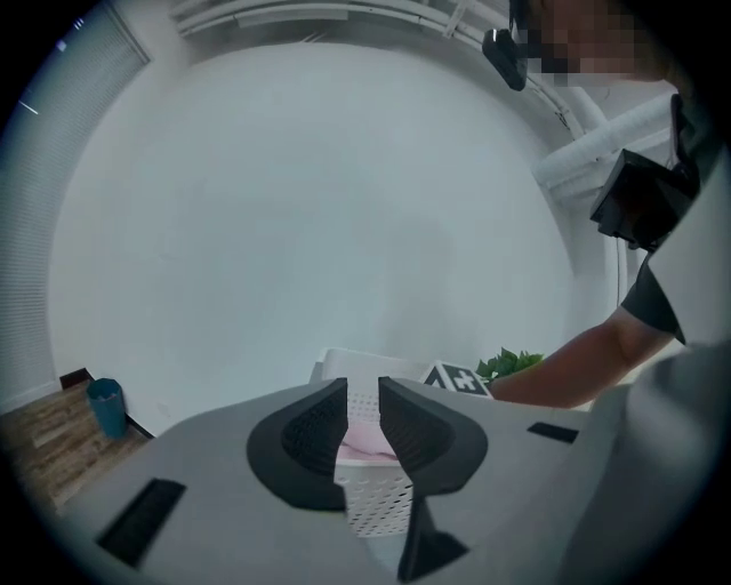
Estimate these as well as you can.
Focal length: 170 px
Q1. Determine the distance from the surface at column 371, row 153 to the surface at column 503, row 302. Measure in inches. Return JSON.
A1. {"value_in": 31.4}

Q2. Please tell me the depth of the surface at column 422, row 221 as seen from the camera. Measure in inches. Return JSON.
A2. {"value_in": 22.3}

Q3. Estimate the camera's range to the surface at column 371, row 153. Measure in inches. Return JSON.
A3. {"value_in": 21.2}

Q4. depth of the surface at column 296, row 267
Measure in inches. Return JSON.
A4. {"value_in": 20.2}

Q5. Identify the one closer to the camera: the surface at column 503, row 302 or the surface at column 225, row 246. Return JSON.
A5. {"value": "surface at column 225, row 246"}

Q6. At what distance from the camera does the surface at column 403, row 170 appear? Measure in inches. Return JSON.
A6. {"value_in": 21.8}

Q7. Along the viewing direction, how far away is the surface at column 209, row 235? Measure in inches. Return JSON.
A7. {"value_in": 18.3}

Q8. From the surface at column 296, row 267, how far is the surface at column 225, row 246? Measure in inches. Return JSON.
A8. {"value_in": 10.6}

